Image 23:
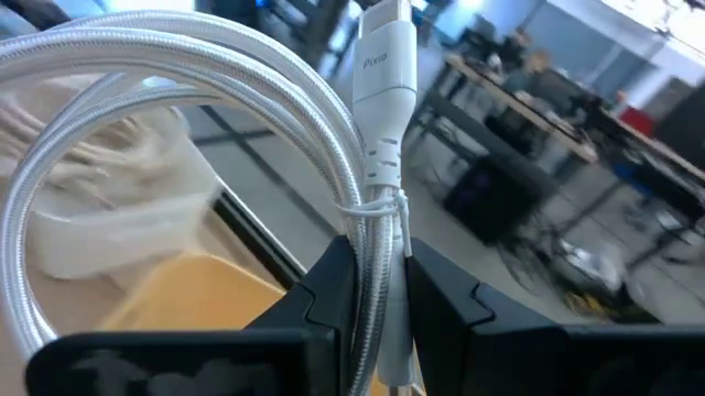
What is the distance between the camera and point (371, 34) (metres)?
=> 0.10m
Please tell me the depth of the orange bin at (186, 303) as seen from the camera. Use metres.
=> 0.27m
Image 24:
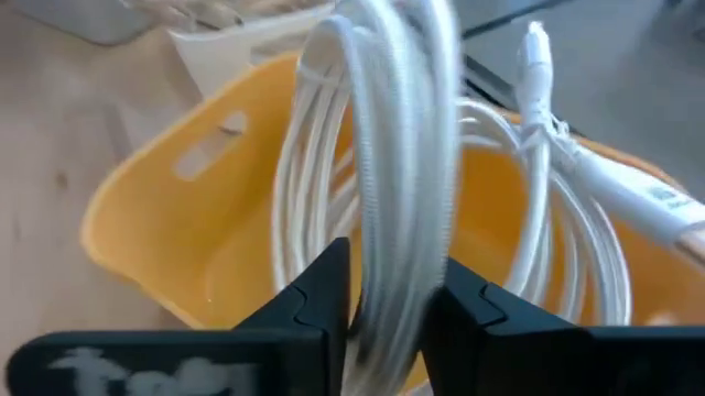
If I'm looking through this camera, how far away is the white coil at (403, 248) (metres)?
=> 0.07m
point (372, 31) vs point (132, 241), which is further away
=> Point (132, 241)
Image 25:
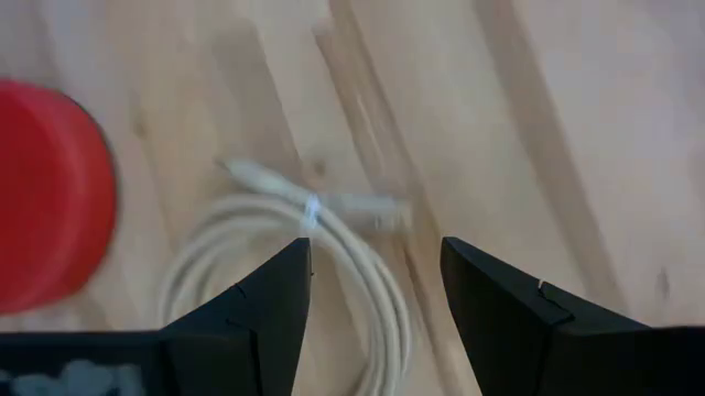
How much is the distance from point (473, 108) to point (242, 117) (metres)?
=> 0.13m
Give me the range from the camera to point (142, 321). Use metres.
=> 0.22m
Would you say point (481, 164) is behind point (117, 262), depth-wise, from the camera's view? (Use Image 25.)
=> No
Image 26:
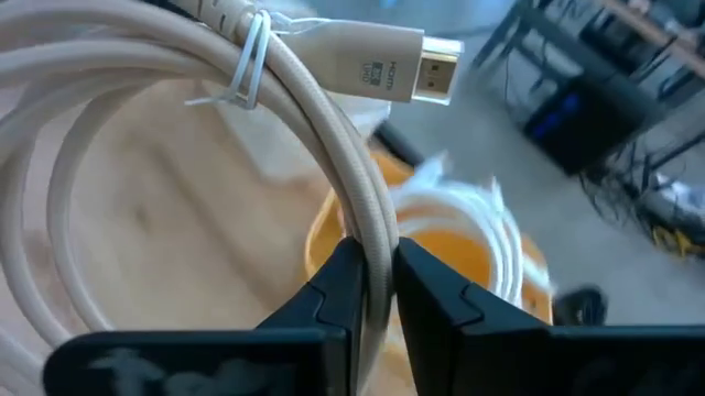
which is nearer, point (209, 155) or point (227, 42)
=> Point (227, 42)
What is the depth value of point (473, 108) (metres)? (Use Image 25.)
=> 0.18m
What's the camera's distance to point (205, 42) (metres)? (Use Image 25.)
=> 0.21m
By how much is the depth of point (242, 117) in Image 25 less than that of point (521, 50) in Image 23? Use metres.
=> 2.78m
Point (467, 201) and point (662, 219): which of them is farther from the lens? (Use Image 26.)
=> Point (662, 219)
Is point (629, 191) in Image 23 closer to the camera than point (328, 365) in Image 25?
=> No
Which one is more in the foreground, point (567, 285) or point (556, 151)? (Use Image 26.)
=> Point (567, 285)
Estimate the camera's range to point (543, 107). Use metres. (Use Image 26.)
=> 2.38m
